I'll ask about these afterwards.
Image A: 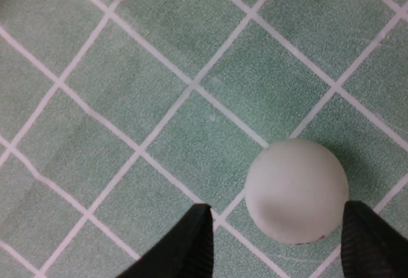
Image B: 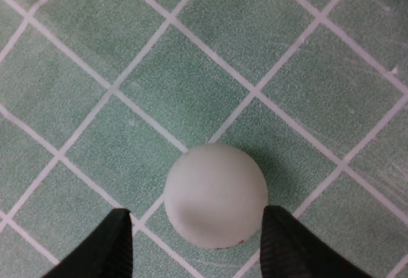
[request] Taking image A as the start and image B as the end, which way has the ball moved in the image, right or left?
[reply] left
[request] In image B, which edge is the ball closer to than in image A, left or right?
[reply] left
